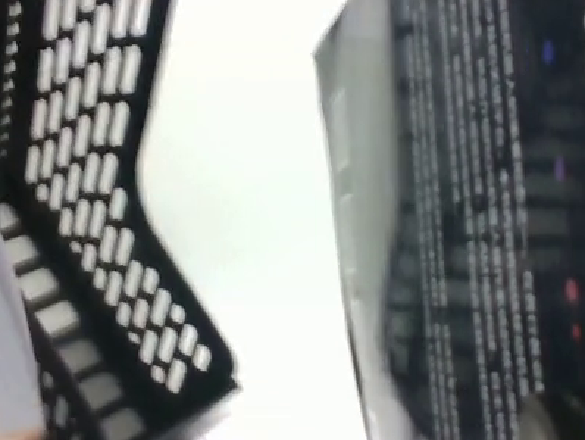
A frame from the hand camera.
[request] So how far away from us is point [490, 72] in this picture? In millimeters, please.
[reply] Approximately 142 mm.
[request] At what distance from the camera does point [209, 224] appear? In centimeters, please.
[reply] 66.1 cm.
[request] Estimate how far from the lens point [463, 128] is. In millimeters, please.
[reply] 153 mm.
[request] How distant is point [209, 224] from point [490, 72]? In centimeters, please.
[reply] It comes to 52.9 cm.
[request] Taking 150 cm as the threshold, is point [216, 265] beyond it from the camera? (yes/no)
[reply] No
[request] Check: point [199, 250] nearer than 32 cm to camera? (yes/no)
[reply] No
